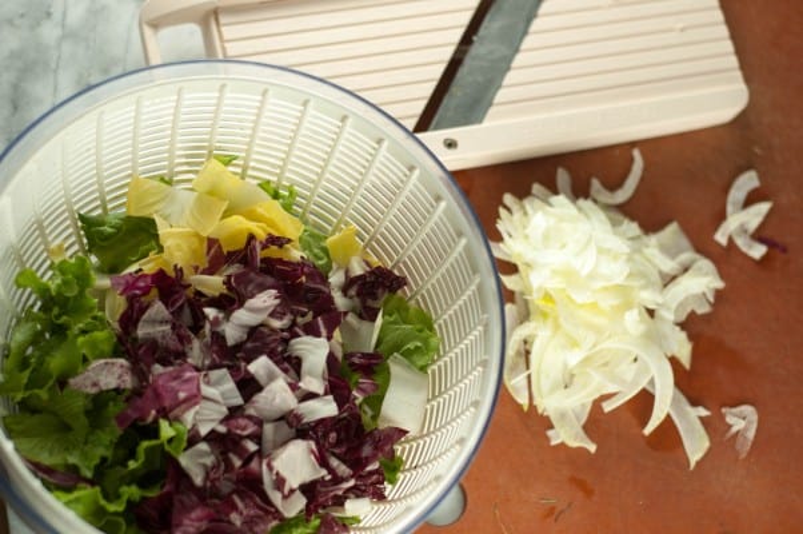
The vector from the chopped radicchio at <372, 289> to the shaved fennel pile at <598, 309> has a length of 6.7 inches.
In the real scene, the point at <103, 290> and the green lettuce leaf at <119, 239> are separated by 1.2 inches, point to point.
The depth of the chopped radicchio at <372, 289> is 29.8 inches.
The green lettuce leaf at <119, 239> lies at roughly 29.3 inches from the camera.
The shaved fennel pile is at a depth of 34.2 inches.
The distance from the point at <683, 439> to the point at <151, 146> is 14.1 inches.
